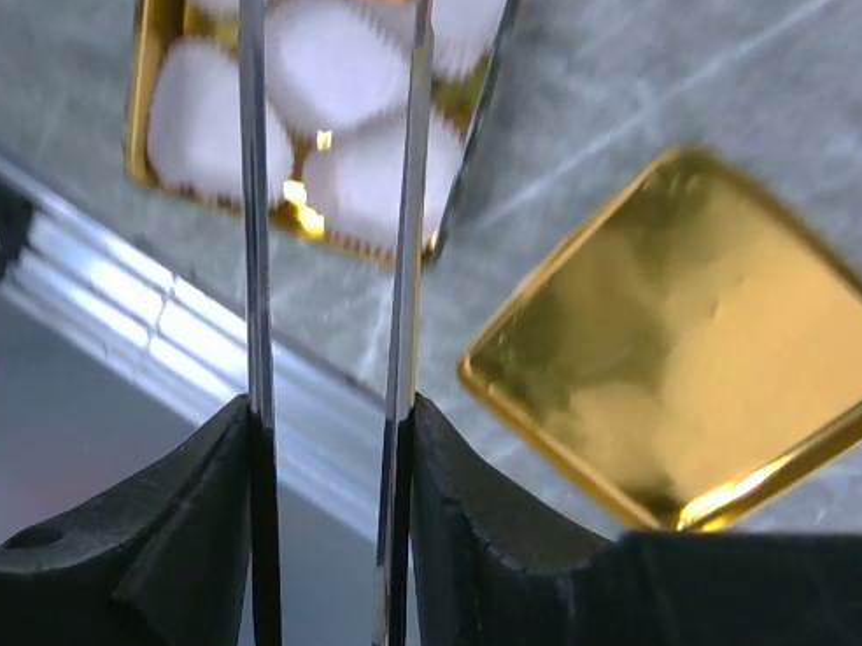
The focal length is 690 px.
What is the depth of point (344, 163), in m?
0.370
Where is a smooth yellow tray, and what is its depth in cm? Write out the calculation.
Location: (691, 356)
Endpoints: (585, 487), (815, 237)
Size in the image = sqrt((815 - 585)^2 + (487 - 237)^2) = 340 px
Real size ≈ 18.1 cm
Distance from the camera = focal length * real size / size in the image = 690 * 18.1 / 340 = 36.7 cm
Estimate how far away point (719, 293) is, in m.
0.349
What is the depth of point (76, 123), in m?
0.415
